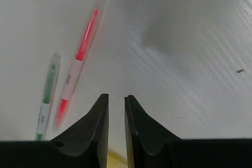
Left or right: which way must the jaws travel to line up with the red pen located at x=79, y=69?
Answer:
That's left.
